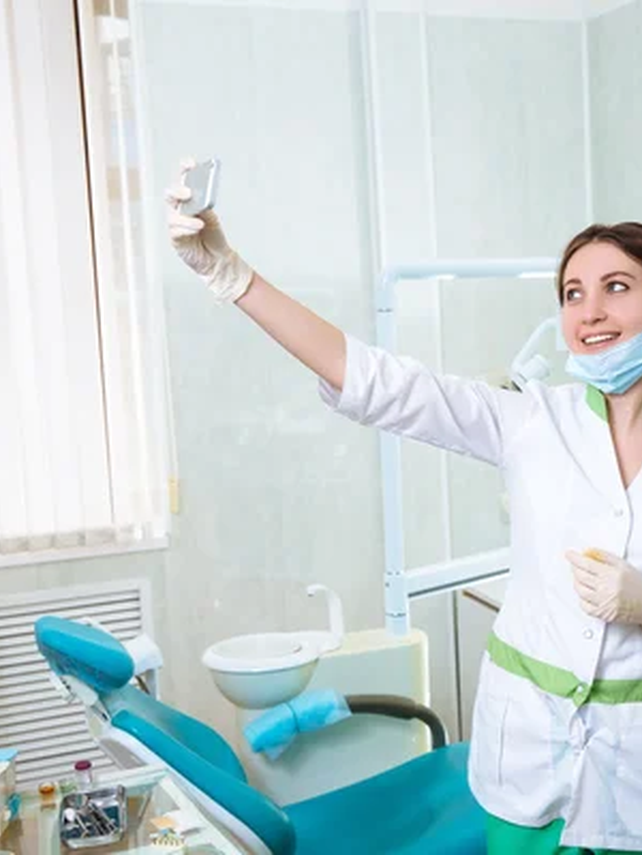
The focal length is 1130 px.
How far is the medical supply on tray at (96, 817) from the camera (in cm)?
162.6
